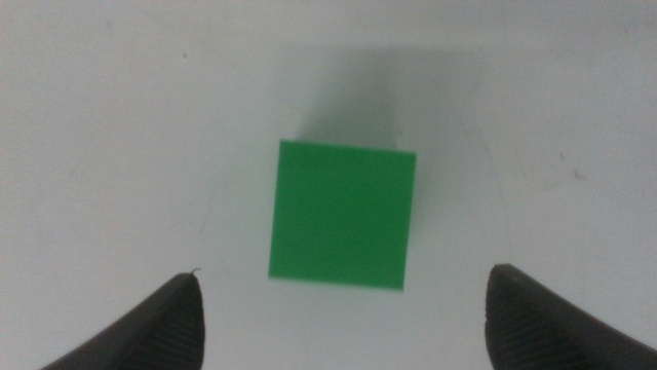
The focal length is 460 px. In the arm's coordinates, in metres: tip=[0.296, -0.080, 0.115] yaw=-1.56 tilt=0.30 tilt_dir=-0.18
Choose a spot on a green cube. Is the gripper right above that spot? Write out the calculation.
Green cube: pixel (344, 215)
Spot straight below the gripper: (331, 259)
Offset right in the image ≈ 0.005 m
Offset up in the image ≈ 0.017 m
Image right, in the arm's axes = (cos(yaw), sin(yaw)) = (cos(-1.56), sin(-1.56)) = (0.011, -1.000)
Image up, in the arm's axes = (-sin(yaw), cos(yaw)) = (1.000, 0.011)
Move = offset right × image right + offset up × image up = 0.005 × (0.011, -1.000) + 0.017 × (1.000, 0.011) = (0.017, -0.005) m
New position = tip + move = (0.296, -0.080) + (0.017, -0.005) = (0.313, -0.085) m
Distance to move = √(0.017² + (-0.005)²) = 0.018 m
Lined up (within 0.02 m)? 0.018 < 0.02, so yes
